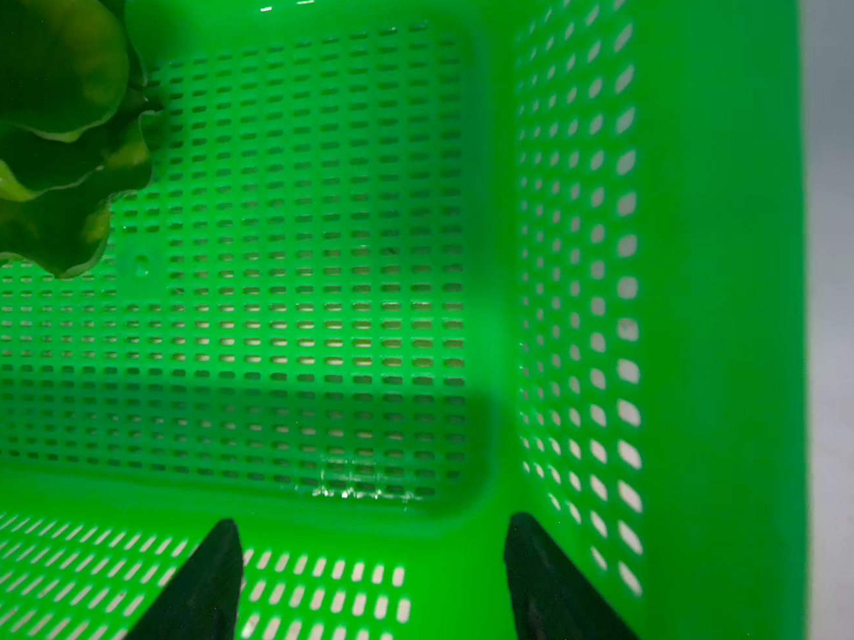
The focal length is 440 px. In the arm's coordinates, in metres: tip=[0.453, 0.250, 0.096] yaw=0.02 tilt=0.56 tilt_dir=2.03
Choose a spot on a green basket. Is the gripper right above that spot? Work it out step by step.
Green basket: pixel (437, 304)
Spot straight below the gripper: (416, 431)
Gap right in the image ~ 0.008 m
Gap up in the image ~ 0.047 m
Image right, in the arm's axes = (cos(yaw), sin(yaw)) = (cos(0.02), sin(0.02)) = (1.000, 0.020)
Image up, in the arm's axes = (-sin(yaw), cos(yaw)) = (-0.020, 1.000)
Move = gap right * image right + gap up * image up = 0.008 * (1.000, 0.020) + 0.047 * (-0.020, 1.000) = (0.007, 0.047) m
Goal = tip + move = (0.453, 0.250) + (0.007, 0.047) = (0.460, 0.297) m
Distance to move = sqrt(0.007**2 + 0.047**2) = 0.048 m
Lined up (within 0.02 m)? 0.048 >= 0.02, so no
